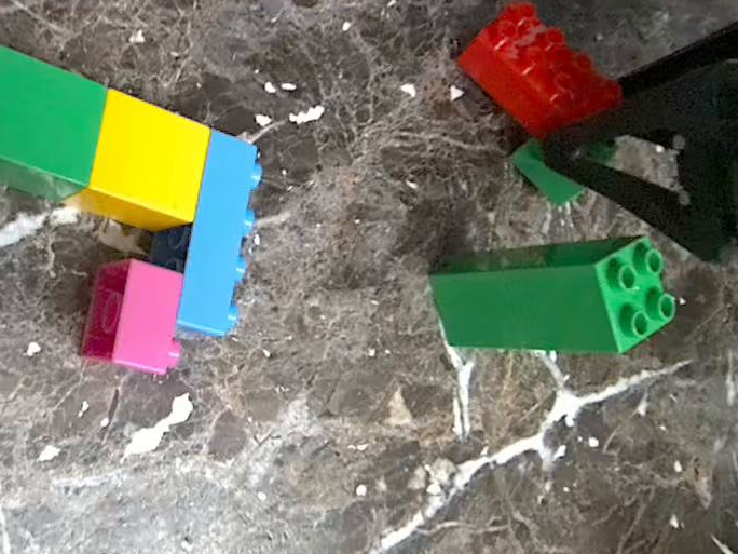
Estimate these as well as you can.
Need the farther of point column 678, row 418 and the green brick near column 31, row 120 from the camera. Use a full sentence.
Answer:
Between point column 678, row 418 and the green brick near column 31, row 120, the more distant from the lens is point column 678, row 418.
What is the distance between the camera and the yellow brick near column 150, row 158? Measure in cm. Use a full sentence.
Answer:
The camera's distance to the yellow brick near column 150, row 158 comes out to 22.4 centimeters.
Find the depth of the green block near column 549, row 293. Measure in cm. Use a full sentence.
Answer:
Measured from the camera, the green block near column 549, row 293 is 30.4 centimeters away.
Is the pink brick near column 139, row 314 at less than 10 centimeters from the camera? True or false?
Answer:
false
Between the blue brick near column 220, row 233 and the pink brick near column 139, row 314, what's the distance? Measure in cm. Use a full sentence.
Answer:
The pink brick near column 139, row 314 lies at a distance from the blue brick near column 220, row 233 of about 3.9 centimeters.
